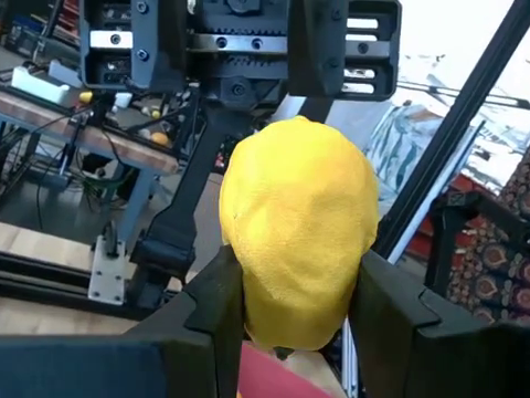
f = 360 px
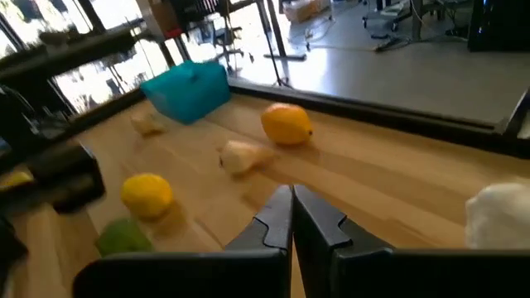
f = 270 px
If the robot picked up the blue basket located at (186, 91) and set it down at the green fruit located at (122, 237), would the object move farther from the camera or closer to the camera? closer
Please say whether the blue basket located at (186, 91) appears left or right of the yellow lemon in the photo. left
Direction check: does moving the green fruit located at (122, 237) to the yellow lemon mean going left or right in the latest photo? right
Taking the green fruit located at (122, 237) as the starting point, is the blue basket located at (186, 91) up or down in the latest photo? up
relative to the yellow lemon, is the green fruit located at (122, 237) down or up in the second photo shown down
